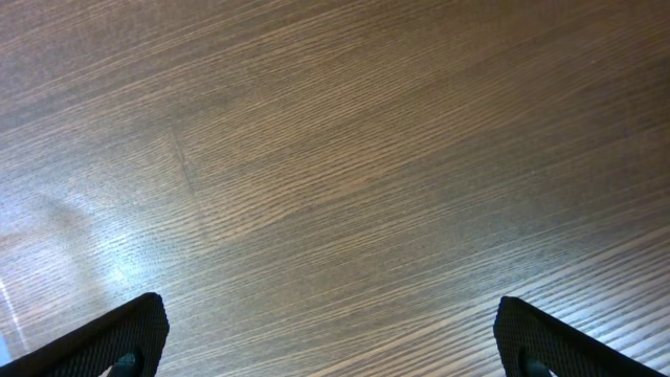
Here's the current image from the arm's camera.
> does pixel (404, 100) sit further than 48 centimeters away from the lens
nope
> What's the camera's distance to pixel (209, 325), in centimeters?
Somewhere near 26.2 centimeters.
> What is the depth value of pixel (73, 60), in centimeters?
27.1 centimeters, roughly.
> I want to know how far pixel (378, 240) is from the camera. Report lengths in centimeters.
It's about 26.2 centimeters away.
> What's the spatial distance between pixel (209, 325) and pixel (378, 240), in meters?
Close to 0.146 meters.
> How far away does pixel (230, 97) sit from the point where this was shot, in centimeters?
It's roughly 26.8 centimeters from the lens.
